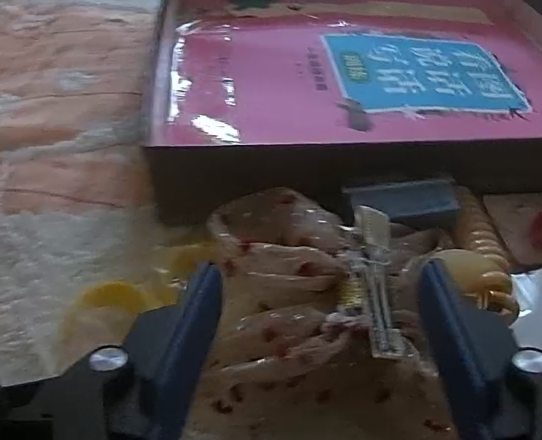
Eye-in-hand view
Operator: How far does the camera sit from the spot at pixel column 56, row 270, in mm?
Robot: 160 millimetres
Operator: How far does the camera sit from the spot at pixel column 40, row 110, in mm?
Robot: 225 millimetres
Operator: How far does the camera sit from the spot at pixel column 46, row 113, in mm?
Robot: 223 millimetres
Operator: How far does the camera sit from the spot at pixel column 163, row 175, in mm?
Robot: 162 millimetres
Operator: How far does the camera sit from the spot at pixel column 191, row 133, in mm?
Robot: 214 millimetres
